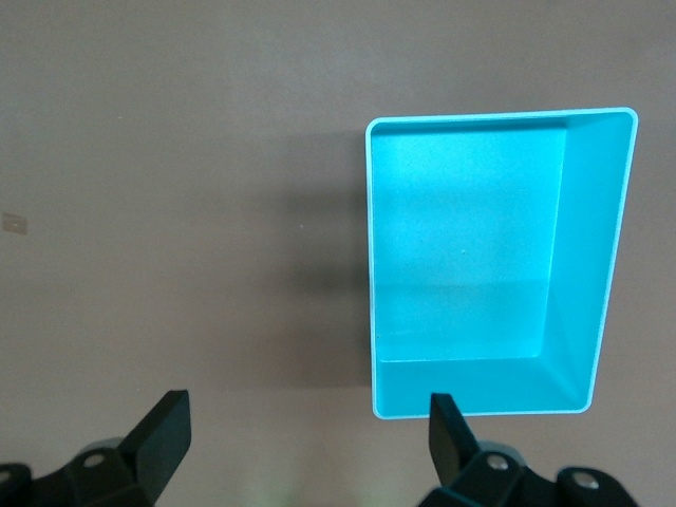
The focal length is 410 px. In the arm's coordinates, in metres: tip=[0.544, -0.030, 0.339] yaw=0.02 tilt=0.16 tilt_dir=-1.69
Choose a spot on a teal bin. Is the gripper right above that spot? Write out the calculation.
Teal bin: at (496, 208)
Going straight down, the gripper lands at: (334, 229)
Gap right in the picture: about 0.193 m
Gap up in the picture: about 0.025 m
Picture right, in the arm's axes = (cos(yaw), sin(yaw)) = (cos(0.02), sin(0.02)) = (1.000, 0.020)
Picture up, in the arm's axes = (-sin(yaw), cos(yaw)) = (-0.020, 1.000)
Move = gap right * picture right + gap up * picture up = 0.193 * (1.000, 0.020) + 0.025 * (-0.020, 1.000) = (0.193, 0.029) m
Target = tip + move = (0.544, -0.030) + (0.193, 0.029) = (0.737, -0.001) m
Length of the move = sqrt(0.193^2 + 0.029^2) = 0.195 m
Lined up (within 0.02 m)? 0.195 >= 0.02, so no
